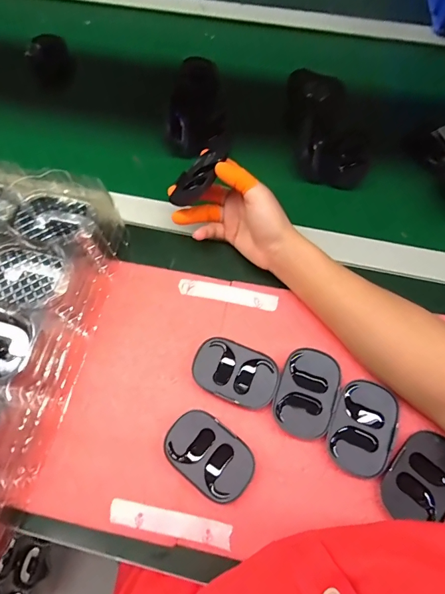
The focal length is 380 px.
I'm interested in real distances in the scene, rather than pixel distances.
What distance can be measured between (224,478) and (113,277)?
0.831 ft

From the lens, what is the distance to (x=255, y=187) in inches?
15.25

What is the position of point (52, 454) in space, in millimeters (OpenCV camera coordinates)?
(-170, 157, 377)

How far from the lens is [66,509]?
0.357 meters

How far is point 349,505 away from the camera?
1.150 ft

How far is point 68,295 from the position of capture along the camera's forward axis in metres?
0.372

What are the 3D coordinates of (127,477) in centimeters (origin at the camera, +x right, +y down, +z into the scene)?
(-9.2, 17.4, 36.4)

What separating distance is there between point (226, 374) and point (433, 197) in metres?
0.380

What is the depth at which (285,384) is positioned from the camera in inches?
15.23

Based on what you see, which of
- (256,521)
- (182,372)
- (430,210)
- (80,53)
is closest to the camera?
(256,521)

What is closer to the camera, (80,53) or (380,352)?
(380,352)

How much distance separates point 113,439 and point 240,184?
11.36 inches

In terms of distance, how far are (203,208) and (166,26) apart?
0.449 metres

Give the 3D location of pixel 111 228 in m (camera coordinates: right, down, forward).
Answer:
(-0.127, -0.078, 0.431)

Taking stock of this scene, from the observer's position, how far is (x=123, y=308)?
1.431ft

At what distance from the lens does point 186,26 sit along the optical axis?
0.677 meters

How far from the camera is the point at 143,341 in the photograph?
41.9 centimetres

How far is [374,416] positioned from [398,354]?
0.067m

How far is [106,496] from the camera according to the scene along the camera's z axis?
359mm

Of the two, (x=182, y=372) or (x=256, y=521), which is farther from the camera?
(x=182, y=372)

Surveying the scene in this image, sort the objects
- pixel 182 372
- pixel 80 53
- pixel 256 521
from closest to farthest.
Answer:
pixel 256 521
pixel 182 372
pixel 80 53

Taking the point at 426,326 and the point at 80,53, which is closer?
the point at 426,326

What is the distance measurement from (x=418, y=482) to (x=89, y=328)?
1.186 feet
